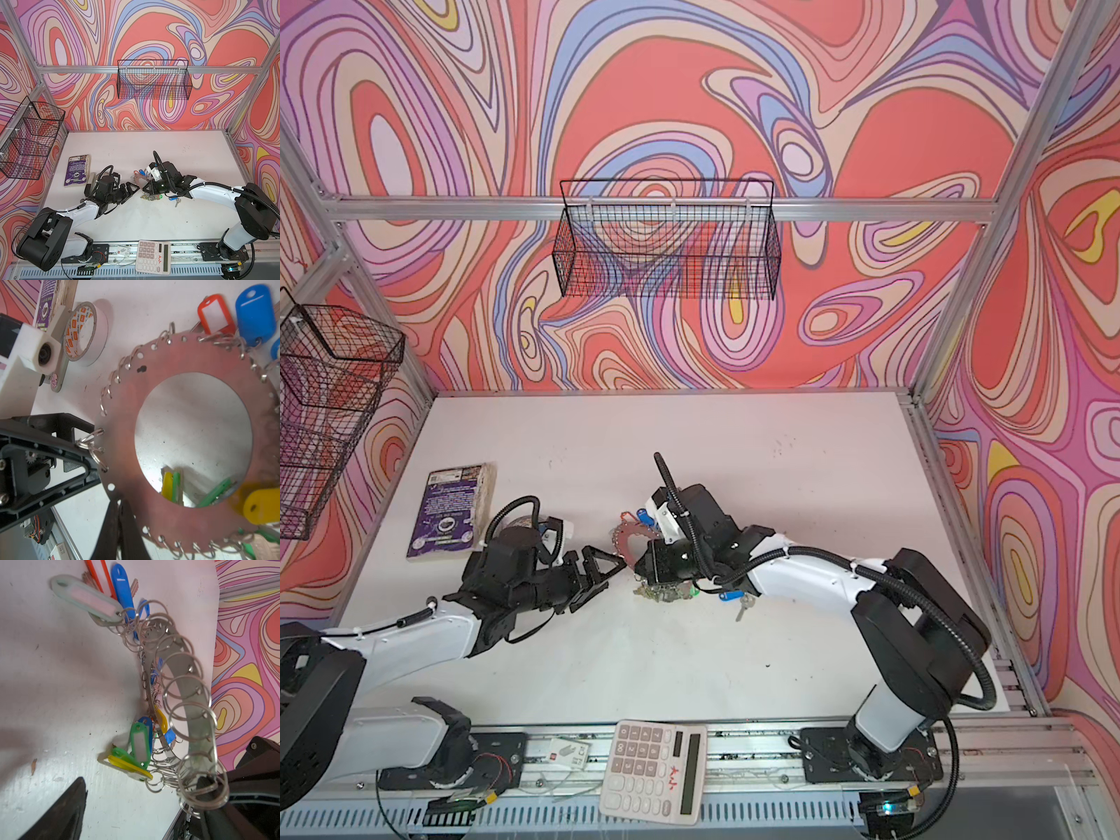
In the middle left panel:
Q: For this image, determine the depth of the point at x=13, y=375. In centimeters, please.
A: approx. 11.2 cm
Q: Find the depth of the point at x=94, y=293. In centimeters, please.
A: approx. 26.4 cm
Q: Compare the depth of the point at x=105, y=465 and the tape roll at x=86, y=331; which is closer to the camera?
A: the point at x=105, y=465
Q: Where along the depth axis is the point at x=90, y=384, counting from the camera? In centimeters, please.
A: approx. 25.6 cm
Q: Distance of the point at x=221, y=408 from camera < 8.6 cm? Yes or no?
A: no
Q: Report the depth value at the point at x=252, y=462. In centimeters, please.
A: approx. 10.9 cm
Q: camera to the point at x=213, y=431 distance pls
In centimeters, please.
A: approx. 15.8 cm
Q: From the tape roll at x=86, y=331, how far is the point at x=105, y=465? In centimeters, please.
A: approx. 25.7 cm
